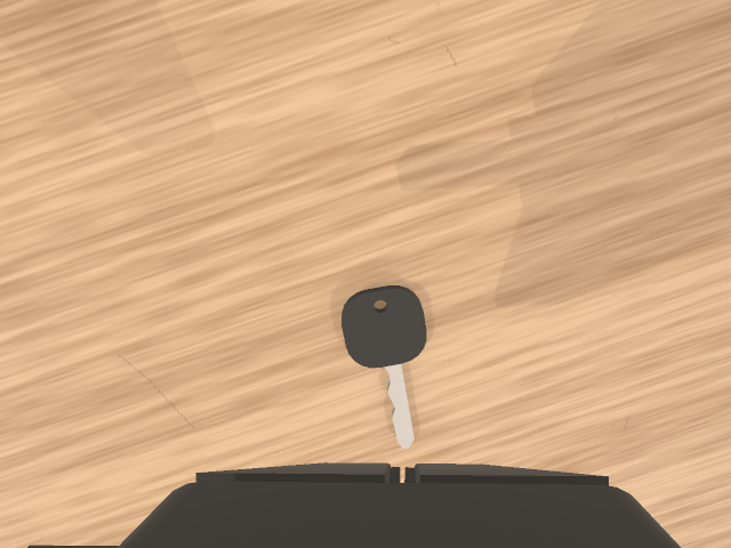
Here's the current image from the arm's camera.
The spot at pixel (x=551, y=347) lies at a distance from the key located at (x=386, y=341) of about 0.053m.
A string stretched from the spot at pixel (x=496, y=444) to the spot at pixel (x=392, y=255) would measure 0.075m.
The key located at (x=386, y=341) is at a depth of 0.185m.
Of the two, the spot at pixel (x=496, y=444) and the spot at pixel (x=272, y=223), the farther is the spot at pixel (x=496, y=444).
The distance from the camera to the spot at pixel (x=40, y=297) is 0.180m.
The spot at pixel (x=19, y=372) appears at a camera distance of 0.187m.
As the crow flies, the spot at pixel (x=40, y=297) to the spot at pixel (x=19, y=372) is 0.025m.
